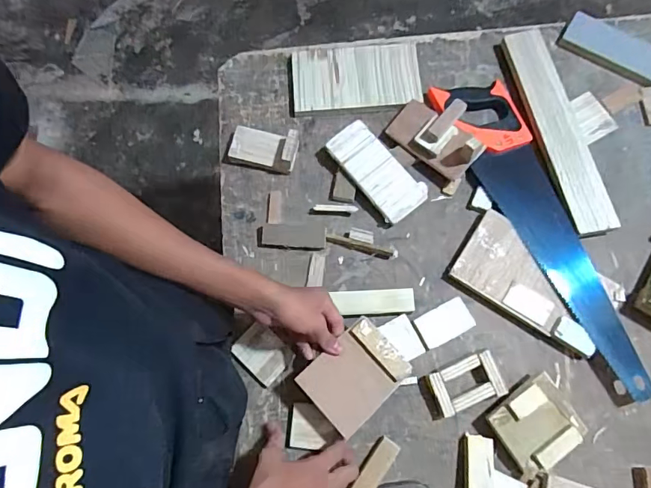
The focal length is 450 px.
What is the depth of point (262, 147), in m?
0.689
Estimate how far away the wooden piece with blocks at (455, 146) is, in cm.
68.6
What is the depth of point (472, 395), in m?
0.598
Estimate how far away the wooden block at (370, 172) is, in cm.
69.7
